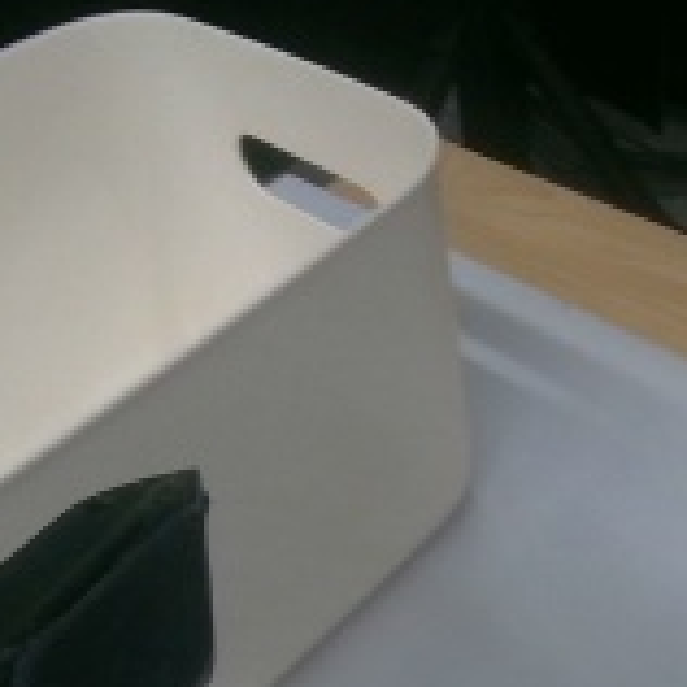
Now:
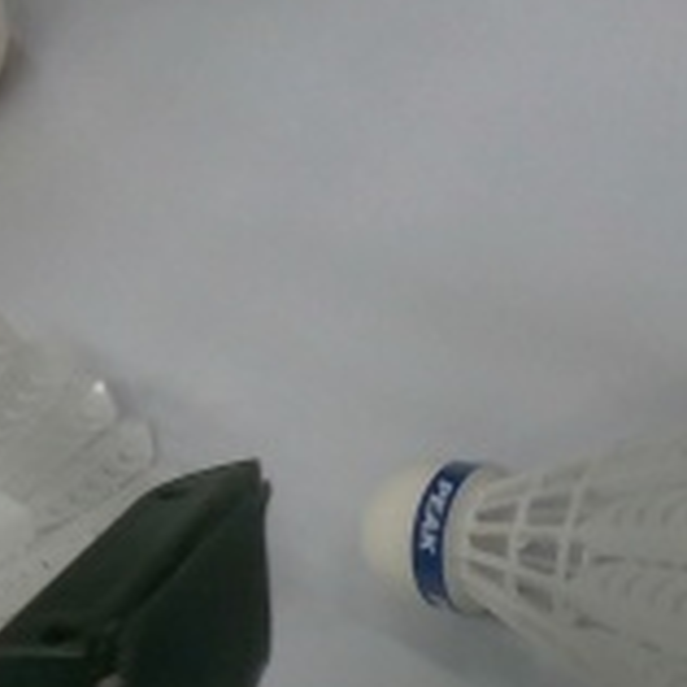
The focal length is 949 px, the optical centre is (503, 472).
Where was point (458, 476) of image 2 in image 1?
out of view
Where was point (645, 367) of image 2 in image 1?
out of view
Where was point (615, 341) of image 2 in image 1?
out of view
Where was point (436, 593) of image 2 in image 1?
out of view
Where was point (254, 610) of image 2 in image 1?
on the gripper
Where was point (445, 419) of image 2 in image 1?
out of view
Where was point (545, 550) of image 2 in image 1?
out of view
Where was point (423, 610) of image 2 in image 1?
out of view
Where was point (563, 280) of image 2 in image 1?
out of view
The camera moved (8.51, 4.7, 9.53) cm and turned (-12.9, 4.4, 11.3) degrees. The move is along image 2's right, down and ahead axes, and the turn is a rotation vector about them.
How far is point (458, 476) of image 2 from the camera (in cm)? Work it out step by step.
Match in image 1: out of view, so can't triangulate
Estimated depth: about 15.5 cm
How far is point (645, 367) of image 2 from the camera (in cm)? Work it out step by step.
Match in image 1: out of view, so can't triangulate
Estimated depth: about 18.9 cm
